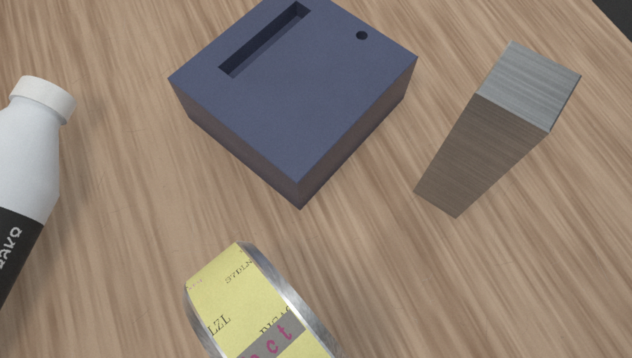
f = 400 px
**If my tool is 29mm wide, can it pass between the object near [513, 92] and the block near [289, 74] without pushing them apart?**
yes

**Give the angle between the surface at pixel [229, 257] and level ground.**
50°

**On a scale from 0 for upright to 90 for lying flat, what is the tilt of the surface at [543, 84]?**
90°

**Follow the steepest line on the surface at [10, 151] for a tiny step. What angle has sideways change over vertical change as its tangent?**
45°

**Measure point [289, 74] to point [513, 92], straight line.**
119mm

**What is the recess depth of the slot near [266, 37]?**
12mm

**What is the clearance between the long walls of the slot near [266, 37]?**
12mm

